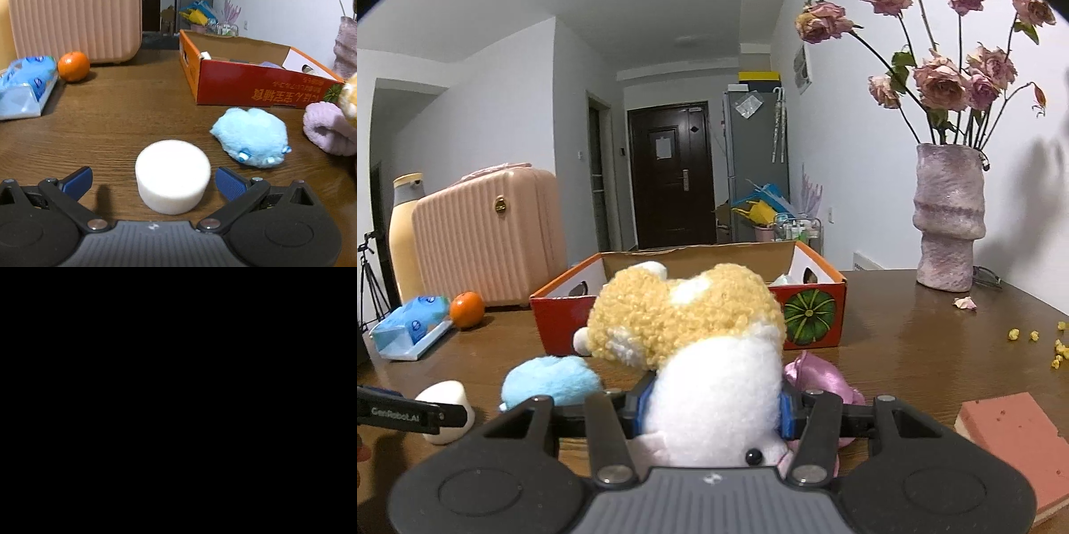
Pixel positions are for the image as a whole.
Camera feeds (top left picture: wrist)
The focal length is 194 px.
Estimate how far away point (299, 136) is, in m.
0.217
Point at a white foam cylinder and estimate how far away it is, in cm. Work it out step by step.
Pixel: (172, 176)
Opposite edges: (136, 181), (211, 173)
Size in the image = √((211 − 136)² + (181 − 173)²) = 75 px
True size ≈ 5.6 cm
Distance = focal length × true size ÷ size in the image = 194 × 5.6 ÷ 75 = 14.5 cm
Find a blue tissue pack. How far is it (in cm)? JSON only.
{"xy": [18, 87], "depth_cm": 21.6}
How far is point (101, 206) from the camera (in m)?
0.147
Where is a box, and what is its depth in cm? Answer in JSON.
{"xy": [254, 87], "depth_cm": 25.2}
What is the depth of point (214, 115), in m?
0.255
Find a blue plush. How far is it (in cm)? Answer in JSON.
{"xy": [252, 140], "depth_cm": 16.6}
